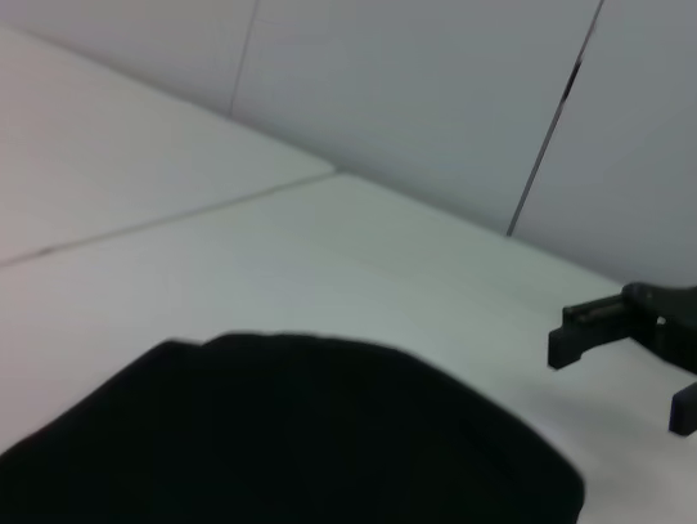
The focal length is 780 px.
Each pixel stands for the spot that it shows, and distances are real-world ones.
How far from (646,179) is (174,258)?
481 mm

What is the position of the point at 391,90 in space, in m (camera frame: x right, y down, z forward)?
(0.047, -0.188, 0.859)

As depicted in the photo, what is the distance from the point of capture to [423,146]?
85.9 cm

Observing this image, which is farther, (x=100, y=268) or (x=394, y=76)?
(x=394, y=76)

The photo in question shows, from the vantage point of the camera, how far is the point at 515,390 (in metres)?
0.533

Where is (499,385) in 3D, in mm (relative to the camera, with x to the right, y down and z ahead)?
(102, 84, 532)

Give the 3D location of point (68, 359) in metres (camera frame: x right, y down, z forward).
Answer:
(-0.145, 0.051, 0.409)

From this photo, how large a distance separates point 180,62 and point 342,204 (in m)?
0.310

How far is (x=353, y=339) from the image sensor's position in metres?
0.500

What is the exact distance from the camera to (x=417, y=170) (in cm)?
86.9

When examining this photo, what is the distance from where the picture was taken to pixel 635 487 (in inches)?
18.28

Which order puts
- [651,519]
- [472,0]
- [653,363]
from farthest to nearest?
[472,0]
[653,363]
[651,519]

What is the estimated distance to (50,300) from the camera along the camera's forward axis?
458 millimetres

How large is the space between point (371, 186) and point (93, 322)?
1.602 ft

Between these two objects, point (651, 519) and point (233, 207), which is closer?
point (651, 519)

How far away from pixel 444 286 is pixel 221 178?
0.245 m

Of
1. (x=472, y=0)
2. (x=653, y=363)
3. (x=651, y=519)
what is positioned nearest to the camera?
(x=651, y=519)

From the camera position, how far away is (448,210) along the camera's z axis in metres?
0.867

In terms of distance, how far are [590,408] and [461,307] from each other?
0.457 feet

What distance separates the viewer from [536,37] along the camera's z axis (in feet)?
2.593

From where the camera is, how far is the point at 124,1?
0.966 m

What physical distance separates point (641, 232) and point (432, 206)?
8.58 inches

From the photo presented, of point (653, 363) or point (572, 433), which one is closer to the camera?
point (572, 433)
